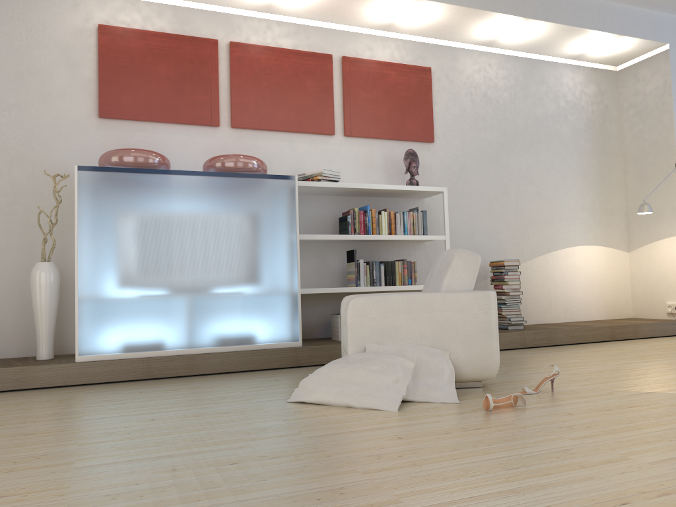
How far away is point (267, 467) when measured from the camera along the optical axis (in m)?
2.05

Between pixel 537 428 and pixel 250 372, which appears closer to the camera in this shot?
pixel 537 428

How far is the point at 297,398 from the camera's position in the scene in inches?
127

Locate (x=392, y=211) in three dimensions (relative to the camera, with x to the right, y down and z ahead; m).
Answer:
(0.51, -0.39, 5.44)

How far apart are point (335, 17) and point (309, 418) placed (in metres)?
4.19

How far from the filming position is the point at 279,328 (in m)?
4.66

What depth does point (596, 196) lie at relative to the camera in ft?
22.7

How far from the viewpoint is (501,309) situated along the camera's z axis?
586 cm

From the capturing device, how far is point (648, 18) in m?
6.44

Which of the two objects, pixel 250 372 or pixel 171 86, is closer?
pixel 250 372

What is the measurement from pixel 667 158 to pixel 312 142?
4048mm

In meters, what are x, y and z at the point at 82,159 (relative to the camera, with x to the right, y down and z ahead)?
(-2.11, -0.78, 4.83)

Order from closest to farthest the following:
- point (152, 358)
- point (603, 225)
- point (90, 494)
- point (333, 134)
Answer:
point (90, 494)
point (152, 358)
point (333, 134)
point (603, 225)

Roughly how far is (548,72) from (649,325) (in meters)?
3.04

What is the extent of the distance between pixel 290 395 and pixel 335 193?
2.51 meters

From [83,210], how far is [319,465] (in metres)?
2.94

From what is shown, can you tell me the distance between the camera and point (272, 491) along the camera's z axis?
1.81 meters

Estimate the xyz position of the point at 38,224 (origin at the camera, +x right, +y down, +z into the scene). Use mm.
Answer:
(-2251, -221, 4402)

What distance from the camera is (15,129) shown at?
184 inches

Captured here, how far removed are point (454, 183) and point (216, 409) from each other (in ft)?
12.9

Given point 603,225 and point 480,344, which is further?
point 603,225

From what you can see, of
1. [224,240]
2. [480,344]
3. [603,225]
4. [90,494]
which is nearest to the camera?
[90,494]

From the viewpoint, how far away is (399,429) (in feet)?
8.36
